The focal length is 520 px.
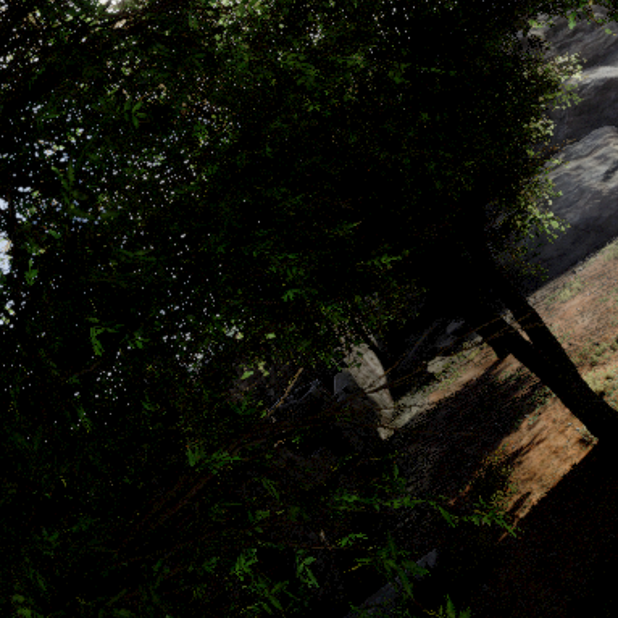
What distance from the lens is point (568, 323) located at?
50.7 ft

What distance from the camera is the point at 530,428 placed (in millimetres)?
12063

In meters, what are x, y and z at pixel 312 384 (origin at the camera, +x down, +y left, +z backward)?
(2.37, -0.03, -16.76)

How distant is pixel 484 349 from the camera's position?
63.5ft

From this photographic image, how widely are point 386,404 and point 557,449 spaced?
429 inches

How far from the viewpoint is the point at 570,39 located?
23800 mm

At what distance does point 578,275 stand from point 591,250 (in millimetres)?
2101

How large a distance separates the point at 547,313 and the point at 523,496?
8.90 meters

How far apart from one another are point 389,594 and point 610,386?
19.8 ft

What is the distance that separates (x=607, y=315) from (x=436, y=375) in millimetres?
7622

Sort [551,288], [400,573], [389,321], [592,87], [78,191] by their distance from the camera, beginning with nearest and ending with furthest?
[78,191], [400,573], [551,288], [592,87], [389,321]

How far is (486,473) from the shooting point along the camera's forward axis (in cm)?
1143

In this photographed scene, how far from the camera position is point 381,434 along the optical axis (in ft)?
61.7

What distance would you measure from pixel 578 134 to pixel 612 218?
5462mm

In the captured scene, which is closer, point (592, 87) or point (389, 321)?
point (592, 87)

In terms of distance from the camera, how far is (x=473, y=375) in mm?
17819

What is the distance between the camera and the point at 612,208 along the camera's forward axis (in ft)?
63.9

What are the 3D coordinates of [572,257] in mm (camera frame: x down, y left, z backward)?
(-2033, -9824, -20522)

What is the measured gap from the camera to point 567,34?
23.8 m

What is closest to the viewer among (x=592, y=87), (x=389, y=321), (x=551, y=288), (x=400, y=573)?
(x=400, y=573)

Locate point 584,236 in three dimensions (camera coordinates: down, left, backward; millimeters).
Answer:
(-2798, -10213, -20312)

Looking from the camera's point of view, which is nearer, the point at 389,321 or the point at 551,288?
the point at 551,288
